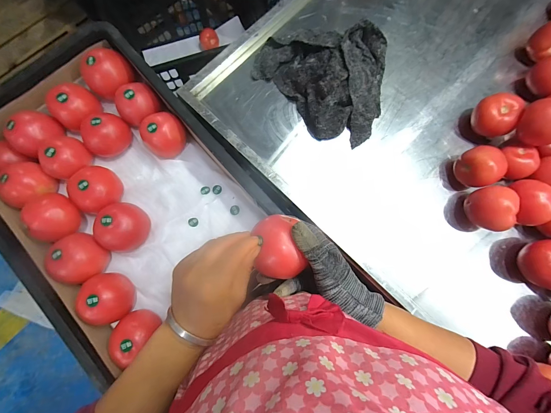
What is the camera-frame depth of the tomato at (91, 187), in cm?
42.4
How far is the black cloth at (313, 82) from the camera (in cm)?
47.3
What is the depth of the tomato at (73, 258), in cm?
40.3
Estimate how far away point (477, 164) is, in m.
0.424
